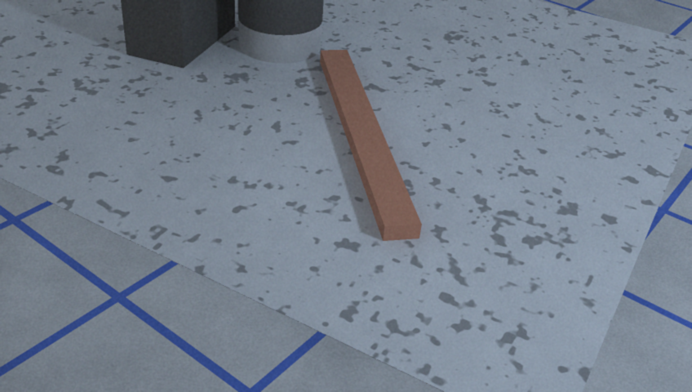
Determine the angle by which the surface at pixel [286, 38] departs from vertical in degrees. ~1 degree
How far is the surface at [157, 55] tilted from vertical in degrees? ~0 degrees
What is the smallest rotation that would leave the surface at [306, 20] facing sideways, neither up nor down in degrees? ~0 degrees
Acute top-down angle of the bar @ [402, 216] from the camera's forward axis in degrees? ~14 degrees
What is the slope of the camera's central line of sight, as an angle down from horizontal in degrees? ~36 degrees
